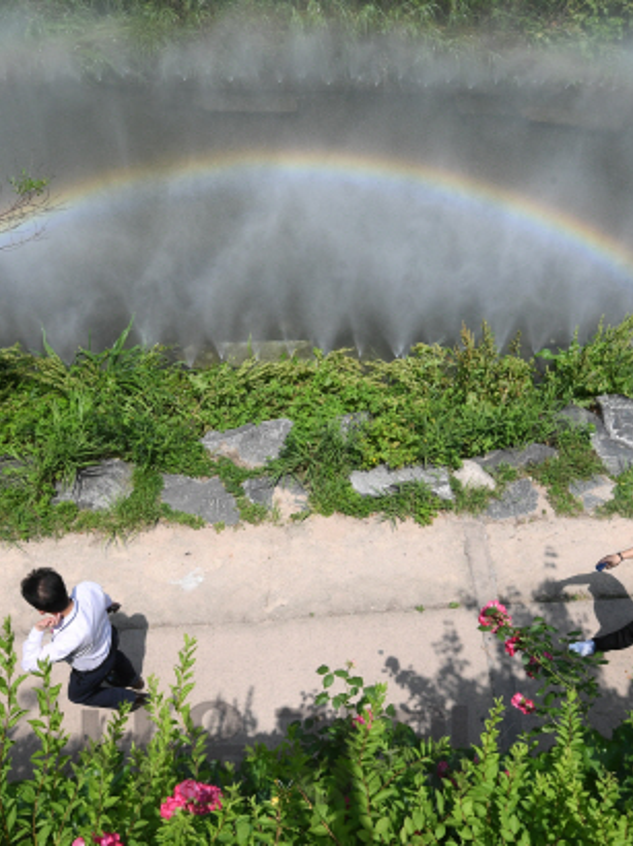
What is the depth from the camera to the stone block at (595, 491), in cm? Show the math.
Opposite edges: (577, 500), (612, 479)
True span across the line of sight ≈ 30.8 cm
Span in the image = √((612 - 577)² + (500 - 479)²) = 41 px
Focal length ≈ 750 px
Depth = focal length × true span / span in the image = 750 × 30.8 / 41 = 563.4 cm
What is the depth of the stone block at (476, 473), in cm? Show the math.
Opposite edges: (461, 460), (491, 490)
True span across the line of sight ≈ 32.3 cm
Span in the image = √((491 - 461)² + (490 - 460)²) = 42 px
Depth = focal length × true span / span in the image = 750 × 32.3 / 42 = 576.8 cm
